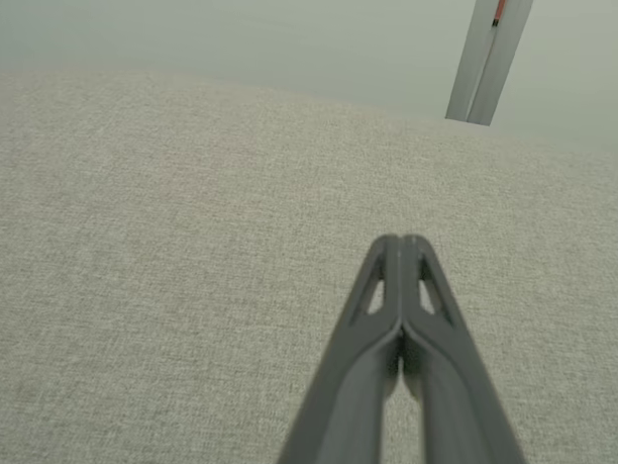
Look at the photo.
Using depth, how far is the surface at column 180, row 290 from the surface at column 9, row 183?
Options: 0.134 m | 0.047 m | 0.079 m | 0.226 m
0.134 m
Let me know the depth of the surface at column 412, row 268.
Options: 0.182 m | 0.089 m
0.089 m
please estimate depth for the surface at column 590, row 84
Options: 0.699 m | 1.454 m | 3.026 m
0.699 m
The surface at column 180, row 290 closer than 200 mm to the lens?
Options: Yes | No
No
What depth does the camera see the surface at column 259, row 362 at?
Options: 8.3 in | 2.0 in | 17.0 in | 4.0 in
8.3 in
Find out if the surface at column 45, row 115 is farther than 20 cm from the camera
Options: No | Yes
Yes
